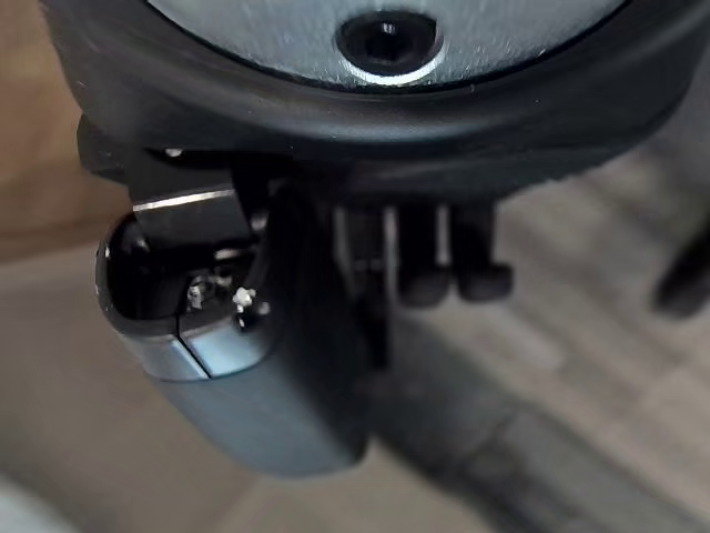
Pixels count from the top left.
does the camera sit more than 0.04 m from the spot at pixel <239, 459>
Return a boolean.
true
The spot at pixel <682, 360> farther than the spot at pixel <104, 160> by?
0.467 m
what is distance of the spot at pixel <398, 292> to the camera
0.127 m
